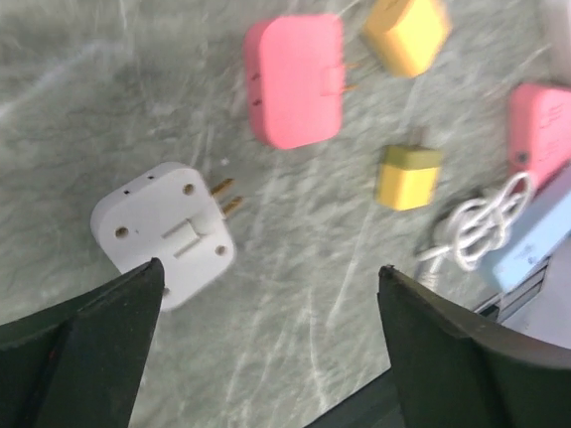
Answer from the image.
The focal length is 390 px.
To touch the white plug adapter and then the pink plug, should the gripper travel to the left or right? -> right
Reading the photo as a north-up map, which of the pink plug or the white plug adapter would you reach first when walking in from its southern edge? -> the white plug adapter
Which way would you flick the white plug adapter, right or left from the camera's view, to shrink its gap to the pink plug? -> right
